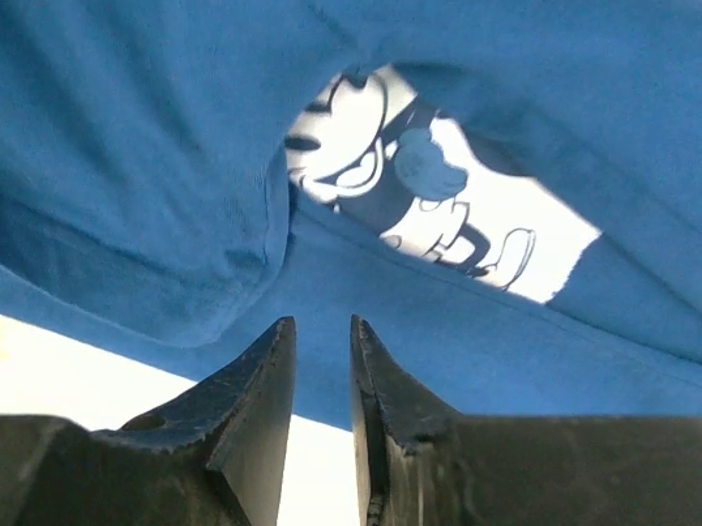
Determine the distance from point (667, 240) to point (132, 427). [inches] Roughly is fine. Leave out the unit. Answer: 8
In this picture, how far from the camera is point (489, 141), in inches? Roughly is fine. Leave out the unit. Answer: 7
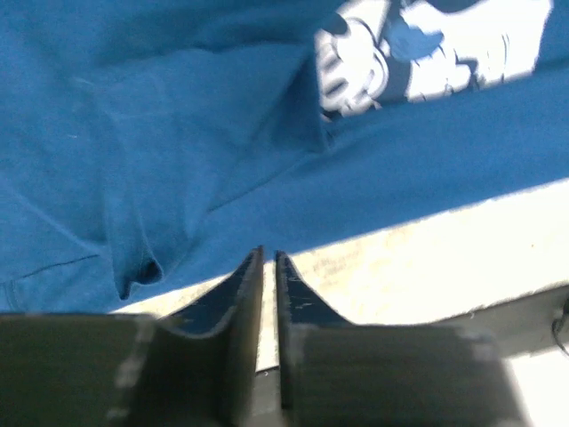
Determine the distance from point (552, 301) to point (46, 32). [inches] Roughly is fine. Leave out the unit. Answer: 19
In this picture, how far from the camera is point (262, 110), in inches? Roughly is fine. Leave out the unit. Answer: 7
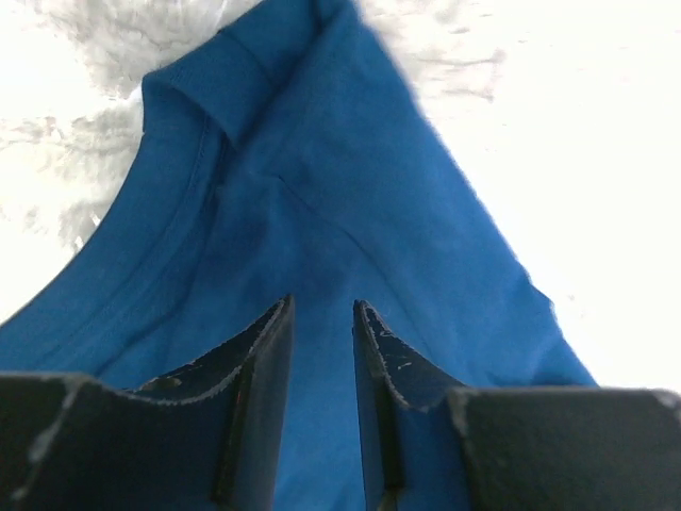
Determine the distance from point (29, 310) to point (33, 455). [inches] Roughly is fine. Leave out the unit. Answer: 5
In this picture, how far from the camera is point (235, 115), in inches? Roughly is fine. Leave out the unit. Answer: 5
